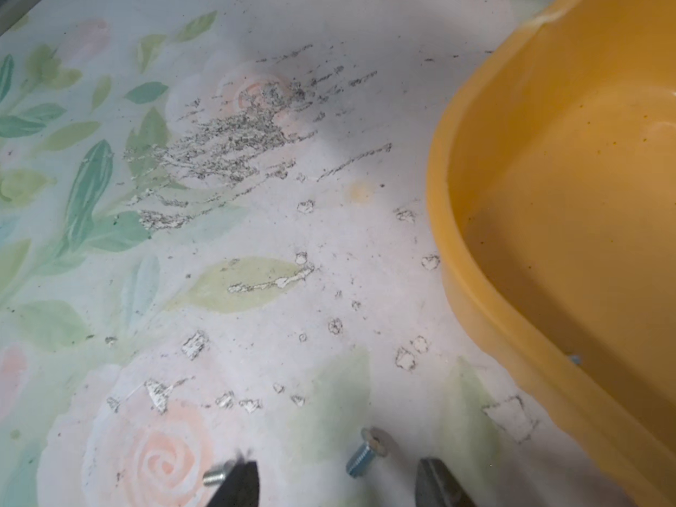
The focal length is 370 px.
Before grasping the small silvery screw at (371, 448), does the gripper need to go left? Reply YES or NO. NO
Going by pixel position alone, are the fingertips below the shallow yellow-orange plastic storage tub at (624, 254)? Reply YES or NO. YES.
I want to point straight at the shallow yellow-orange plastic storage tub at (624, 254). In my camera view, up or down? The answer is up.
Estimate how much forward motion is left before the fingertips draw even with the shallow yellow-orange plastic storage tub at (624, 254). I'd say 71 millimetres.
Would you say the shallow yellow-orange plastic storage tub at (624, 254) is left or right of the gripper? Easy: right.
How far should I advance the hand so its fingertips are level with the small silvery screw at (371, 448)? 30 millimetres in the pointing direction.
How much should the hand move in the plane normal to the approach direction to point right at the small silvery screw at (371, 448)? It's 15 millimetres to the right and 28 millimetres down.
